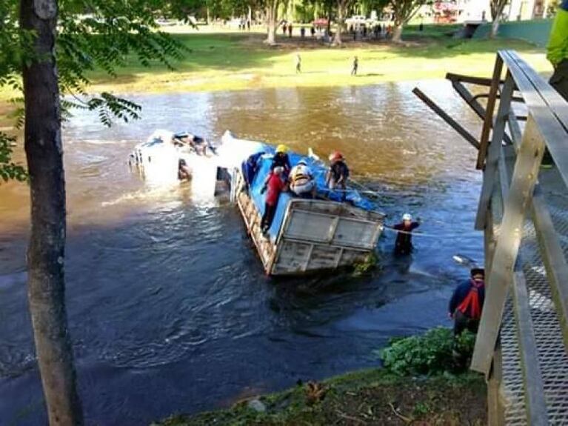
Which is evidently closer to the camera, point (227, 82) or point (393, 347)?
point (393, 347)

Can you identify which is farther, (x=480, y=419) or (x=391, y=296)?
(x=391, y=296)

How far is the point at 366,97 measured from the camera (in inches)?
1474

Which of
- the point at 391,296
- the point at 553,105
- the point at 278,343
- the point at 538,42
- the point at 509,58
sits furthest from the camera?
the point at 538,42

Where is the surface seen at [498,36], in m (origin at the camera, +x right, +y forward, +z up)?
(23.39, 63.31, 19.19)

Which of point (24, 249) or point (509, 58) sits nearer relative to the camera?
point (509, 58)

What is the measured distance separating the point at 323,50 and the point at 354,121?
27.7 m

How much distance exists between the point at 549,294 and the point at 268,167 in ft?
40.4

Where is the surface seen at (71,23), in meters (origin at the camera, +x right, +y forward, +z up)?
(-1.82, 4.99, 1.63)

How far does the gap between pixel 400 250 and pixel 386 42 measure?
170ft

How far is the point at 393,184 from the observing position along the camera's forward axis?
2122cm

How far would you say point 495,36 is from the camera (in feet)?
204

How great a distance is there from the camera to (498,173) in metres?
5.94

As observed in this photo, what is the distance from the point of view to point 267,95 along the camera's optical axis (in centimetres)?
3788

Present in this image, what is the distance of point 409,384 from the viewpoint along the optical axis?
6664 millimetres

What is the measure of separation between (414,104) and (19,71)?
107 ft

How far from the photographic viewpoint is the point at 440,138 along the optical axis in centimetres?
2739

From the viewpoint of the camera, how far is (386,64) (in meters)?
50.3

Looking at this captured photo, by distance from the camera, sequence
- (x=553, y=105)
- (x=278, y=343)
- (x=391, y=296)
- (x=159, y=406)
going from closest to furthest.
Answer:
(x=553, y=105), (x=159, y=406), (x=278, y=343), (x=391, y=296)

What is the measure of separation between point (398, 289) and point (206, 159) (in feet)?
32.9

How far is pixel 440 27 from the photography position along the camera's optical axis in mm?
79375

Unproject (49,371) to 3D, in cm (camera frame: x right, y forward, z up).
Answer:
(-216, 537, -146)

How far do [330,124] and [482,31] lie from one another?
4459cm
